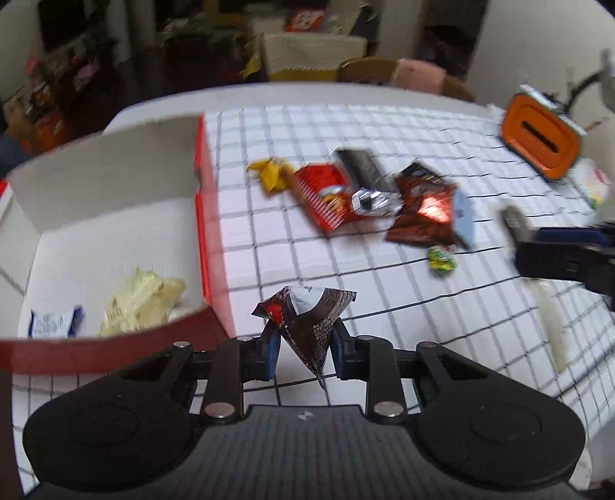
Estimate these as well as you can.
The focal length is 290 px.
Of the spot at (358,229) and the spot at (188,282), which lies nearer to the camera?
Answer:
Looks like the spot at (188,282).
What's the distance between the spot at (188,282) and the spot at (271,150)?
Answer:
Around 8.8 inches, point to point.
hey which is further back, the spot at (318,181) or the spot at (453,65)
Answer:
It would be the spot at (453,65).
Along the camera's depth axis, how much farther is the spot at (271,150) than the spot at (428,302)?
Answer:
It's 4.7 inches deeper.
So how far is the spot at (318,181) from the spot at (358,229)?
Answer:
I'd say 2.7 inches.
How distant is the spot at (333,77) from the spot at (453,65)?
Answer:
Around 72.4 inches.
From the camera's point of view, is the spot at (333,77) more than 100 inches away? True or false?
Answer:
False
